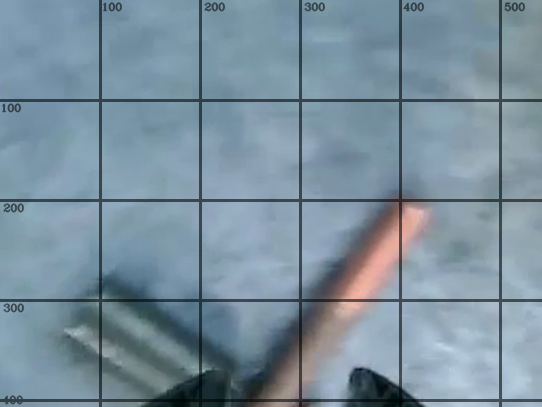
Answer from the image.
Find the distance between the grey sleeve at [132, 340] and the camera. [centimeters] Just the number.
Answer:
16.3
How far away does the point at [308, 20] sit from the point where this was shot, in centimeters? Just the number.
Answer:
15.7
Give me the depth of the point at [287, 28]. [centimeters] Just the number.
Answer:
15.7
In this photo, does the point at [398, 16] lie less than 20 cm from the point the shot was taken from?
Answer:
Yes.
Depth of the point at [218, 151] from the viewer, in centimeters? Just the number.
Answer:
15.9
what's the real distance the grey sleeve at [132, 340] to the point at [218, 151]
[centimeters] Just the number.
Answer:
4.7
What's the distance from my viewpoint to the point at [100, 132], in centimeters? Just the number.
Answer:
15.7
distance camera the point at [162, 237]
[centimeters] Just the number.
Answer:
16.1
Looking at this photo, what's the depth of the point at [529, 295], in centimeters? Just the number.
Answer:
16.8
